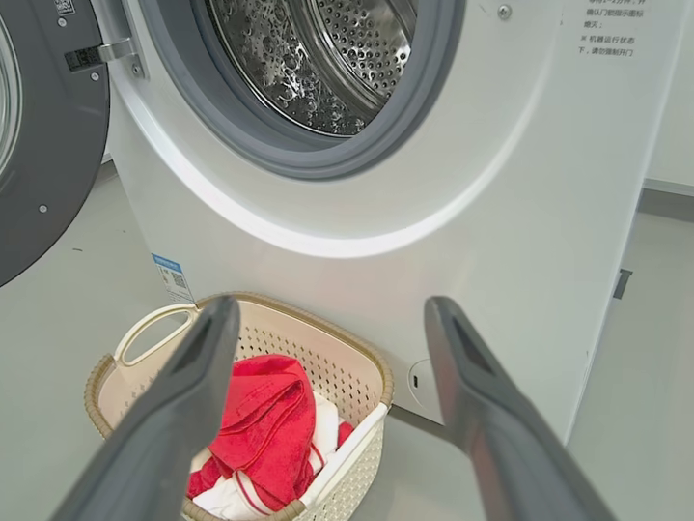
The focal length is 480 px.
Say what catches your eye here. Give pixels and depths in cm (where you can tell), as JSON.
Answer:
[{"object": "door", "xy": [55, 161], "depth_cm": 49.8}, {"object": "clothes", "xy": [267, 421], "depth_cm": 47.5}, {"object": "dimpled steel drum", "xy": [325, 27]}, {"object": "washing machine", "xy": [391, 240], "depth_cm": 45.8}]

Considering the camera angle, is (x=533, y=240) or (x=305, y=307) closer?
(x=533, y=240)

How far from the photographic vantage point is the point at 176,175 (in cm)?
54.5

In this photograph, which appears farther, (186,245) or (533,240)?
(186,245)

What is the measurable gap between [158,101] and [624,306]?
731mm

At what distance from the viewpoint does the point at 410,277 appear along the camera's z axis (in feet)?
1.501

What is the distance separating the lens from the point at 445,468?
1.791 feet

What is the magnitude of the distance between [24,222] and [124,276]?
54.1 centimetres

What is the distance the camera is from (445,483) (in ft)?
1.740

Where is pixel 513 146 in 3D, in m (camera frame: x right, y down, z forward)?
(0.117, -0.080, 0.352)

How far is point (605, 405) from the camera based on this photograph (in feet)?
1.984

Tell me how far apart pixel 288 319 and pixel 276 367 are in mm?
61

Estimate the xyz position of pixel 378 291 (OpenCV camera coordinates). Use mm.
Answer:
(31, 32, 488)

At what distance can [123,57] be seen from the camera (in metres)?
0.524

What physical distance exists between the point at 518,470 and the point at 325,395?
508mm

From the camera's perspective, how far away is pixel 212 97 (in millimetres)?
495

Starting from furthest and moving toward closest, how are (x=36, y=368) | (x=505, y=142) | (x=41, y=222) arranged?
1. (x=36, y=368)
2. (x=41, y=222)
3. (x=505, y=142)

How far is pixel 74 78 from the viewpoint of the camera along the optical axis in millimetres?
492
